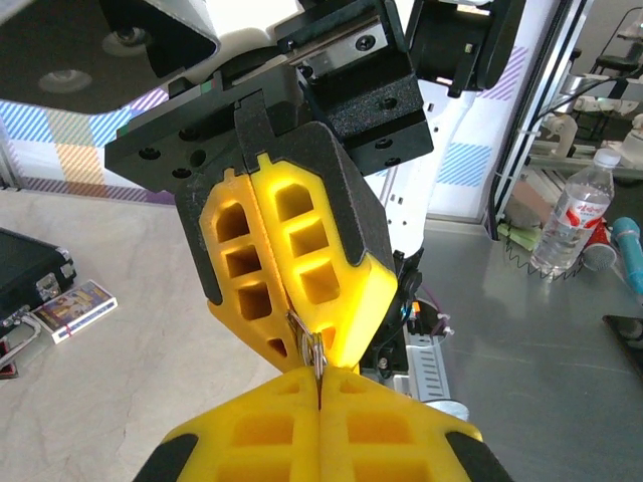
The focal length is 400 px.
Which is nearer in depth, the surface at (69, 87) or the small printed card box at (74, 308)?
the surface at (69, 87)
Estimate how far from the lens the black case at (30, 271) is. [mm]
516mm
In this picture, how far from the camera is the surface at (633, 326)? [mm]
606mm
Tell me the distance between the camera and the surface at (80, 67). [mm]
76mm
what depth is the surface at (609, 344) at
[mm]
587mm
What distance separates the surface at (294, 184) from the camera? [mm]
104mm
